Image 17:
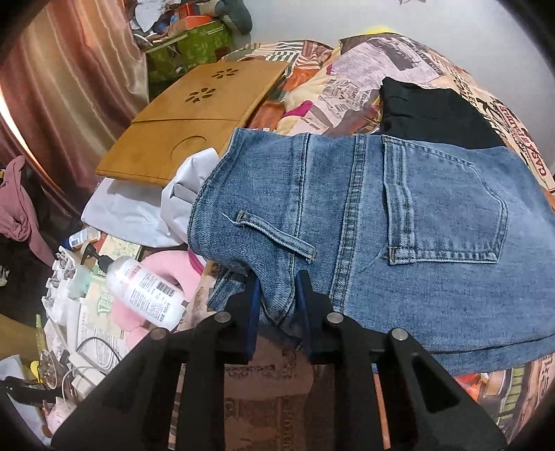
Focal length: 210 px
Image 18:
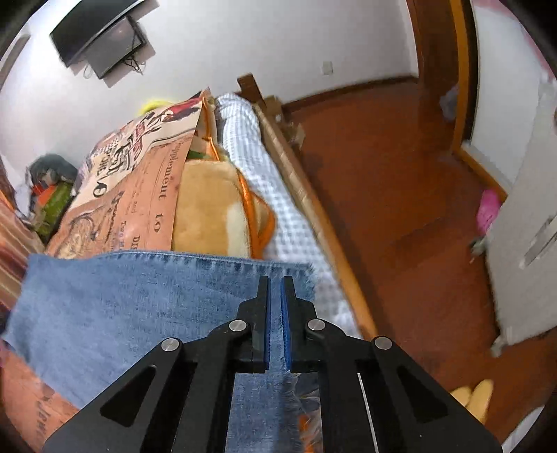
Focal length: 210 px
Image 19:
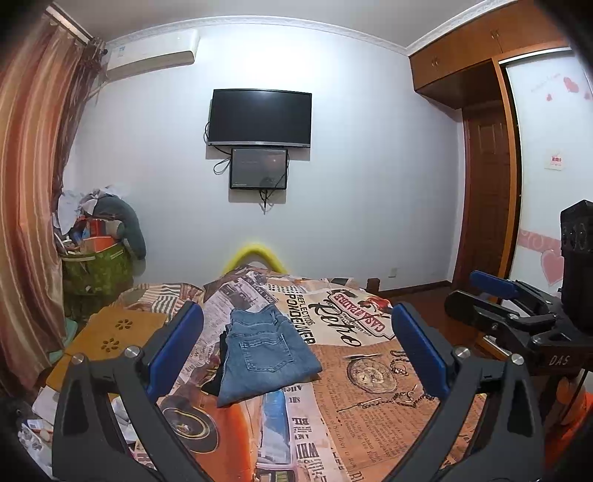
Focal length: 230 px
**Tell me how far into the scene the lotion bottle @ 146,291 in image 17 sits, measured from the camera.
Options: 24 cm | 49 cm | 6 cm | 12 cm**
24 cm

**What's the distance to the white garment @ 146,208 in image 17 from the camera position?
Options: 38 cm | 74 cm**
38 cm

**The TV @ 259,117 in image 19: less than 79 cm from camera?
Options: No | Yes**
No

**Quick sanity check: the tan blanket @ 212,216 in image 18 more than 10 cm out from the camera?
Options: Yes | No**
Yes

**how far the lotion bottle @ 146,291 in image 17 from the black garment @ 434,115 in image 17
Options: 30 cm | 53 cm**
53 cm

